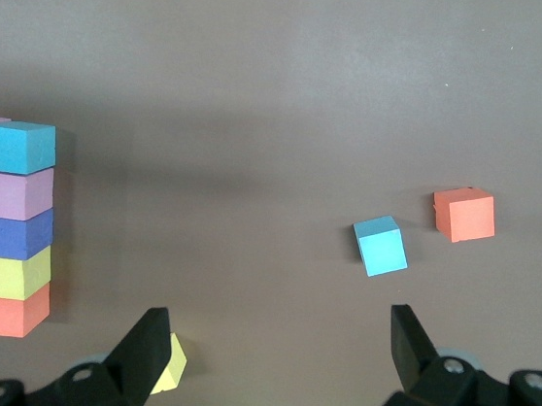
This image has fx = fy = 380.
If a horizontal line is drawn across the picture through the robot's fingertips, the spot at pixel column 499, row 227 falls above it.
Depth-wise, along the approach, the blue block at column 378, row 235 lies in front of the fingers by 0.353 m.
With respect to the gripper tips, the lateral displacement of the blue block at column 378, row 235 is 0.114 m right.
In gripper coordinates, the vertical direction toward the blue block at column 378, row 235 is down.
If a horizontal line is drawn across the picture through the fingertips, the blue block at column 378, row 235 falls above it.
